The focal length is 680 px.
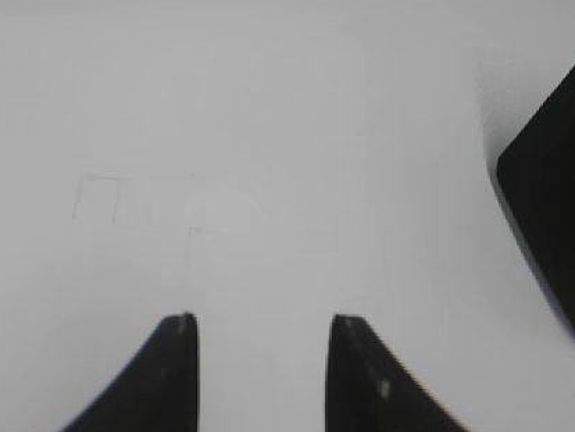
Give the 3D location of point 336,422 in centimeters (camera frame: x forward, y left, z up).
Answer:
(10.8, -0.8, -3.2)

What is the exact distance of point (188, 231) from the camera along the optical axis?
0.35m

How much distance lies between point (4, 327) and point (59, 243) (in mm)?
49

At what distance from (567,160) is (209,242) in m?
0.18

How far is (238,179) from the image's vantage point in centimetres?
37.5

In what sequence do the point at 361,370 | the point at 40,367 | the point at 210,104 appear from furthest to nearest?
the point at 210,104 > the point at 40,367 > the point at 361,370

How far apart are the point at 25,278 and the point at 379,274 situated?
0.566 feet

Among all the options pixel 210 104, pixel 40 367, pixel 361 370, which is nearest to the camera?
pixel 361 370

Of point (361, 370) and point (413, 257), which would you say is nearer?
point (361, 370)

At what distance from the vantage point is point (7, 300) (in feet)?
1.03

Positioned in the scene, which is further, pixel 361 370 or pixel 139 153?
pixel 139 153

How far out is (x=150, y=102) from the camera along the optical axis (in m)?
0.41

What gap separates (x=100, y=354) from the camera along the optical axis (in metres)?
0.30

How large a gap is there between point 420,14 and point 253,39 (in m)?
0.13

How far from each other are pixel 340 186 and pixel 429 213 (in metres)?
0.05

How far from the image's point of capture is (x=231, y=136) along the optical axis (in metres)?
0.40

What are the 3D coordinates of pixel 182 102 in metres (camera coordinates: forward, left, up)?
(0.409, 0.064, 0.069)

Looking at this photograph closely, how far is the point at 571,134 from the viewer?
1.116 ft

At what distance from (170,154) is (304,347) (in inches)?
5.40

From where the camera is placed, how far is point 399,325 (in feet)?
1.08

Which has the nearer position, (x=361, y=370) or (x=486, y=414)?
(x=361, y=370)

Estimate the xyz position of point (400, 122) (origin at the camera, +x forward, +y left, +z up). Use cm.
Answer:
(41.8, -6.9, 5.7)

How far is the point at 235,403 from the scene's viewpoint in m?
0.29
